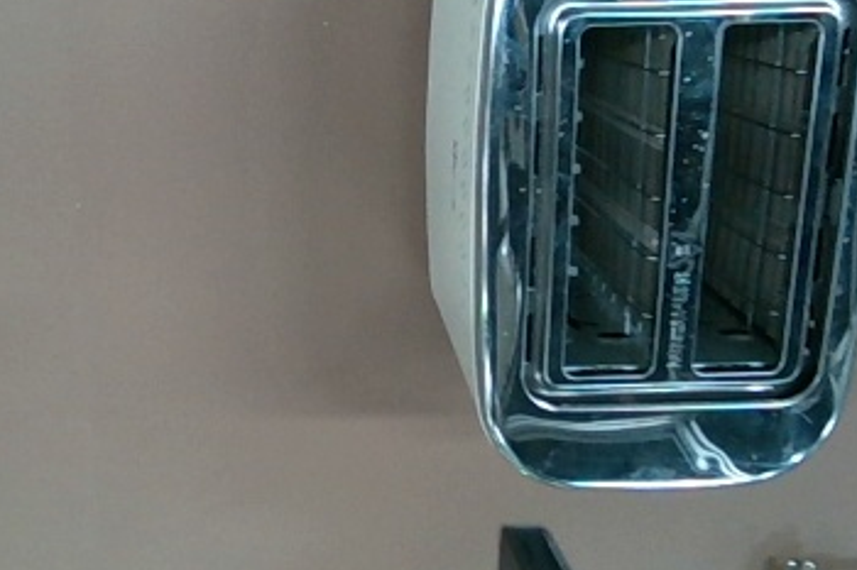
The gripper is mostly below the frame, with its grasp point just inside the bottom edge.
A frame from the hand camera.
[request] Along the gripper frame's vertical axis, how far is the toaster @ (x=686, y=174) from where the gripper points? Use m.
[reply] up by 0.047
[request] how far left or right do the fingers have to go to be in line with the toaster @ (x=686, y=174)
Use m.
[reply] right by 0.162
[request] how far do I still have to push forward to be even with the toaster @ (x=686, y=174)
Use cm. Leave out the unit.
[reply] 19.8
